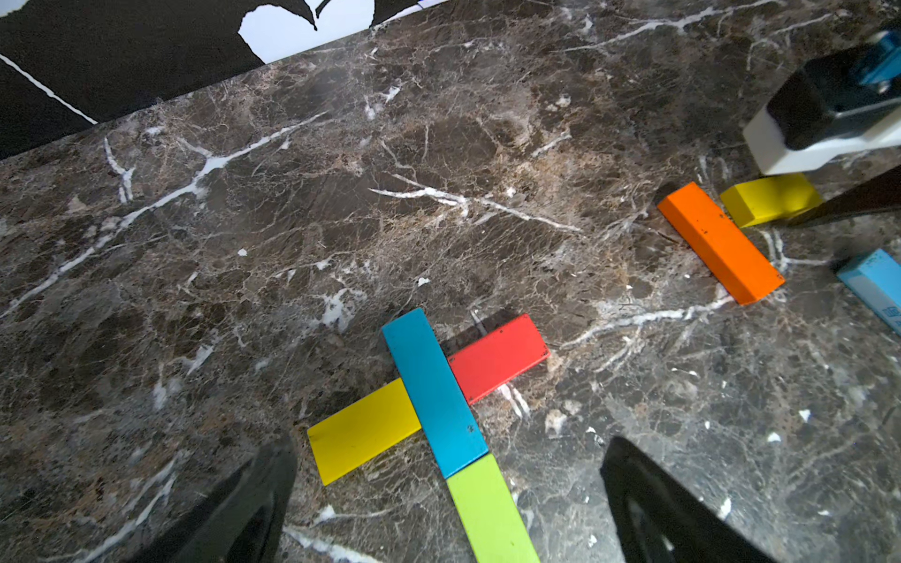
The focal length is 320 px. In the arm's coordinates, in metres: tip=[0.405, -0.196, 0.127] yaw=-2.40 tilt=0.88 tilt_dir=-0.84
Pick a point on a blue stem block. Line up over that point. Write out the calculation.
Blue stem block: at (433, 390)
Spot straight below the gripper: (440, 437)
Gap right in the image ≈ -0.005 m
Gap up in the image ≈ 0.025 m
Image right, in the arm's axes = (cos(yaw), sin(yaw)) = (cos(-2.40), sin(-2.40)) = (-0.737, -0.675)
Image up, in the arm's axes = (-sin(yaw), cos(yaw)) = (0.675, -0.737)
Move = gap right × image right + gap up × image up = -0.005 × (-0.737, -0.675) + 0.025 × (0.675, -0.737) = (0.021, -0.015) m
New position = tip + move = (0.405, -0.196) + (0.021, -0.015) = (0.426, -0.211) m
Length of the move = √(0.021² + (-0.015)²) = 0.026 m
Lined up before moving (within 0.02 m)? 0.026 ≥ 0.02, so no
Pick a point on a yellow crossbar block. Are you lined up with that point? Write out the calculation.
Yellow crossbar block: at (363, 429)
Spot straight below the gripper: (440, 437)
Gap right in the image ≈ -0.045 m
Gap up in the image ≈ 0.004 m
Image right, in the arm's axes = (cos(yaw), sin(yaw)) = (cos(-2.40), sin(-2.40)) = (-0.737, -0.675)
Image up, in the arm's axes = (-sin(yaw), cos(yaw)) = (0.675, -0.737)
Move = gap right × image right + gap up × image up = -0.045 × (-0.737, -0.675) + 0.004 × (0.675, -0.737) = (0.036, 0.027) m
New position = tip + move = (0.405, -0.196) + (0.036, 0.027) = (0.441, -0.169) m
Length of the move = √(0.036² + 0.027²) = 0.045 m
Lined up (within 0.02 m)? 0.045 ≥ 0.02, so no
